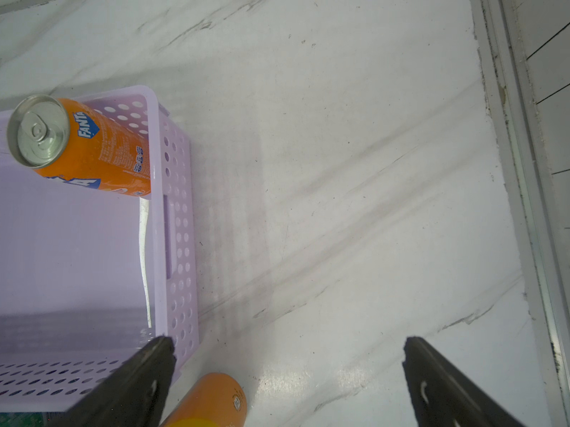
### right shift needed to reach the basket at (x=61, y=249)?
No.

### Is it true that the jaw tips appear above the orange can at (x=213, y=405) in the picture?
Yes.

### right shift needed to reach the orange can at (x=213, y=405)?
No.

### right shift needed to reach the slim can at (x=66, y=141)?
No.

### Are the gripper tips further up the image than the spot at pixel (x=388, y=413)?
Yes.

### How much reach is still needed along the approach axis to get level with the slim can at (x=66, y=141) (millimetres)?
122

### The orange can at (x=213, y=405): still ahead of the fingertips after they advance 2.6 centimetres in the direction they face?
Yes.

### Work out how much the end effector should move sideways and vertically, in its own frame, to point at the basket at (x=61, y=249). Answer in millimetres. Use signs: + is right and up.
(-289, -85)

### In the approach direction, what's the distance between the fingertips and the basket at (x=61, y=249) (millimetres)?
186

